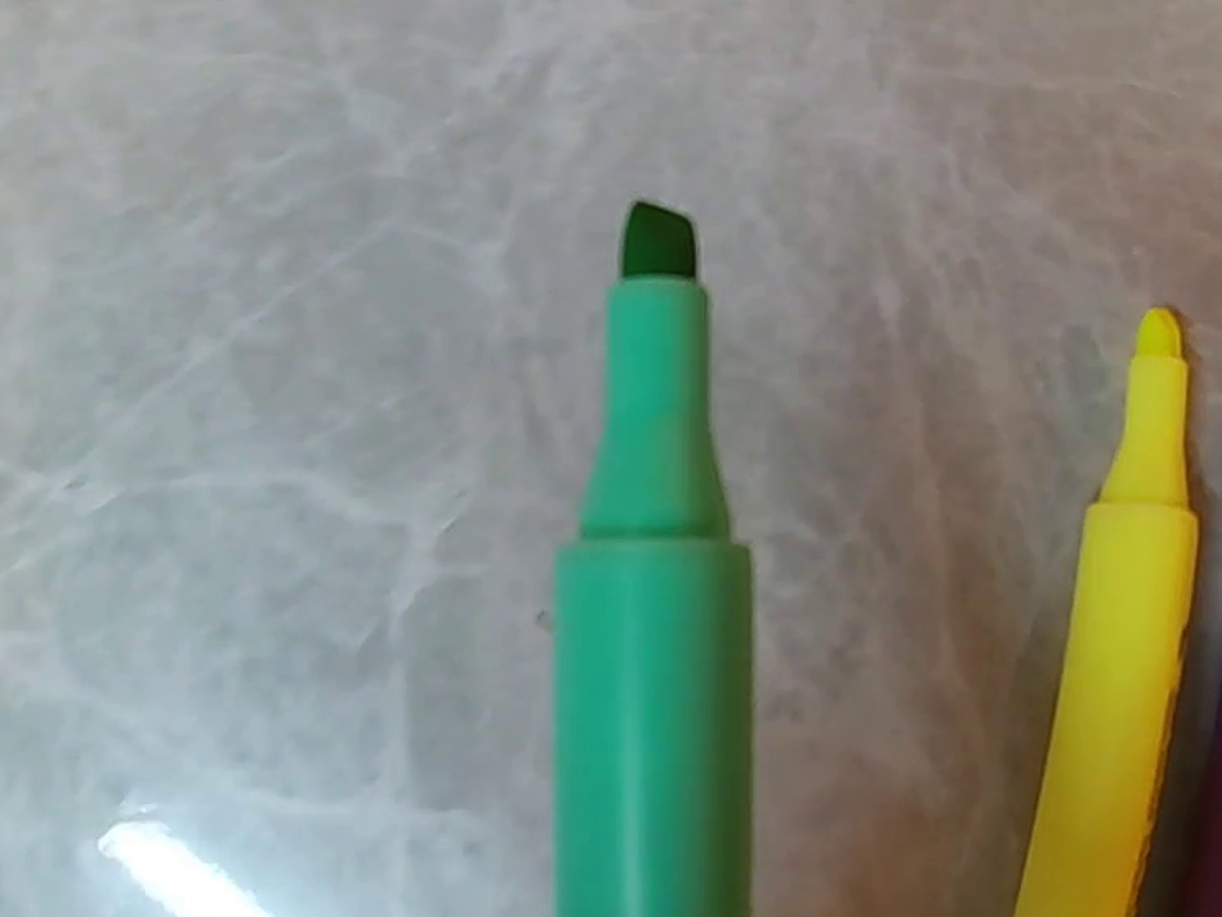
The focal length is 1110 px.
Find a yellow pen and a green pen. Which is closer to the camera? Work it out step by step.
Yellow pen: at (1134, 581), depth ≈ 11.8 cm
Green pen: at (655, 581), depth ≈ 7.4 cm
Compare the depths: 7.4 < 11.8
Closer: green pen
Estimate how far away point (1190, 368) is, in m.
0.132
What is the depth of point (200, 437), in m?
0.149
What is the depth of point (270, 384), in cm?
14.8
